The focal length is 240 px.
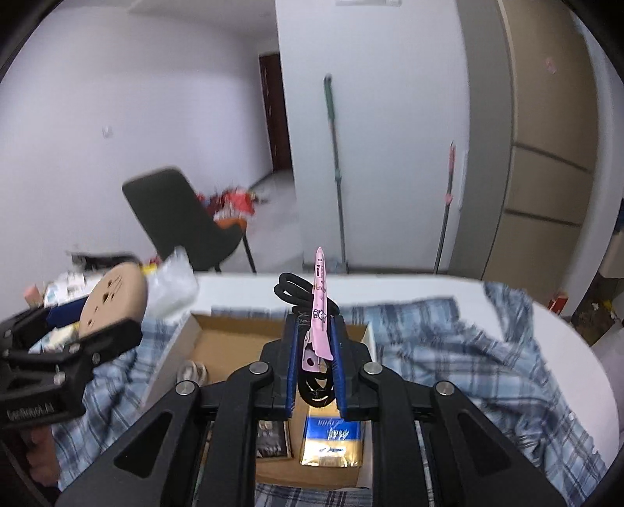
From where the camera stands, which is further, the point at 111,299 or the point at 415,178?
the point at 415,178

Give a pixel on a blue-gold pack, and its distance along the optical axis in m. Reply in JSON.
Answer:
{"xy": [331, 441], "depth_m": 0.173}

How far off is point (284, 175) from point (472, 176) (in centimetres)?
323.8

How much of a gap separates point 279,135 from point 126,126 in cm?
275.6

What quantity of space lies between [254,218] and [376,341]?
93.97 inches

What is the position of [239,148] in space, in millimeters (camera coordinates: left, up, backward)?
(956, 1494, -2862)

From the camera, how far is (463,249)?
1.108 m

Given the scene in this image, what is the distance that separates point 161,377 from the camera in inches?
8.53

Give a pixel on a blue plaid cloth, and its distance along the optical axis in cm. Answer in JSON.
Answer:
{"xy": [468, 363], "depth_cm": 20.8}

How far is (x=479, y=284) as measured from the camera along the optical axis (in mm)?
351

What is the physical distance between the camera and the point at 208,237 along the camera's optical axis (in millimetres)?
983

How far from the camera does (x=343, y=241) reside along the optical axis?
1.399 meters

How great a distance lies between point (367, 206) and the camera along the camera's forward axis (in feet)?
4.154

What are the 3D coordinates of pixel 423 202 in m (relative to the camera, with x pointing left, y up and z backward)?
(-0.611, 0.311, -1.169)

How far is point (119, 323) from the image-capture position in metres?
0.102

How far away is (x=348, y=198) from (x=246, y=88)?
112.44 inches

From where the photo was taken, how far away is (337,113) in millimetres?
1023

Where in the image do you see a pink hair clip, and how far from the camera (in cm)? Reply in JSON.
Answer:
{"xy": [319, 308], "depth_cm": 11.8}

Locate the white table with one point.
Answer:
(553,328)

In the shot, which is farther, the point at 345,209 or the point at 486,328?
the point at 345,209

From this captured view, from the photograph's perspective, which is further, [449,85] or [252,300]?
[449,85]
